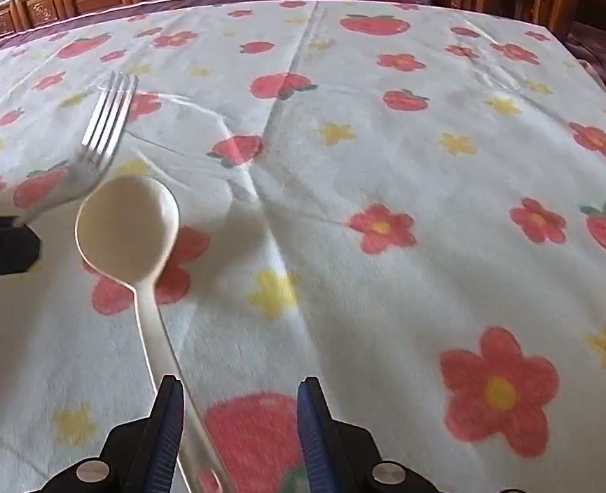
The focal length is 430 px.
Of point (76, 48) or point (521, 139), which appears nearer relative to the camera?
point (521, 139)

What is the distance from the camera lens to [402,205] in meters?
0.229

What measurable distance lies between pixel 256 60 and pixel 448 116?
18.5 centimetres

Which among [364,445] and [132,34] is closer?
[364,445]

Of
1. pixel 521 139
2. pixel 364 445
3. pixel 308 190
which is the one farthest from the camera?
pixel 521 139

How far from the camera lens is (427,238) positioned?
0.693 feet

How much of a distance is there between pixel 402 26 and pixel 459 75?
0.436 ft

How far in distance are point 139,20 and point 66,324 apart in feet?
1.730

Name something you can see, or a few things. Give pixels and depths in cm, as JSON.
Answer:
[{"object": "flowered tablecloth", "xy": [417, 149], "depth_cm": 26.4}, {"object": "white spoon", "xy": [138, 259], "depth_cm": 19.7}]

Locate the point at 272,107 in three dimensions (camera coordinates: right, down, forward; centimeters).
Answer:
(-2.1, -10.3, 30.8)

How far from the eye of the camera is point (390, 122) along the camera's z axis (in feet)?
0.946

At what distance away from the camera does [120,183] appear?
0.209 m

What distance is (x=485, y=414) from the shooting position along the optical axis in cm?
14.8

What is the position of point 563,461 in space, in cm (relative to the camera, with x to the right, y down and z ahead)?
(10.6, 7.9, 13.1)

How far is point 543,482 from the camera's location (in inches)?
4.99

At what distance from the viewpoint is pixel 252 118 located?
0.976ft

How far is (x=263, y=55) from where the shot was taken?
38.4 centimetres

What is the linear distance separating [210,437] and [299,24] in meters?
0.442
